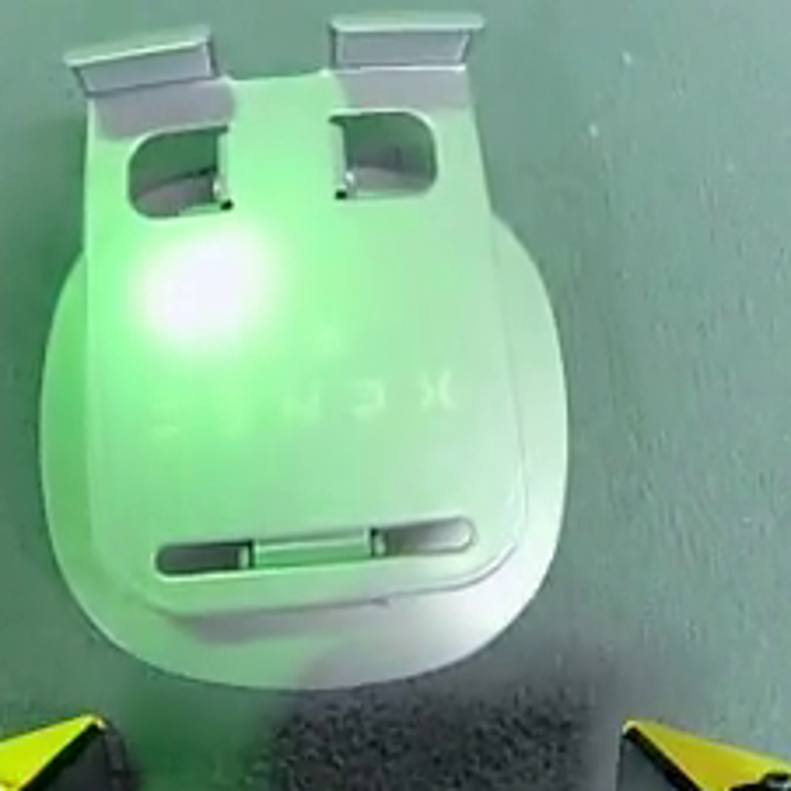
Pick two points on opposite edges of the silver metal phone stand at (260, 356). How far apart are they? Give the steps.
Actual size ≈ 8.3 cm
Edges: (46, 367), (556, 343)
Size in the image = √((556 - 46)² + (367 - 343)²) = 511 px
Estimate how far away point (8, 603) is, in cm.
11.0
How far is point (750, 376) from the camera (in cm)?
11.8
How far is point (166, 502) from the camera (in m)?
0.09
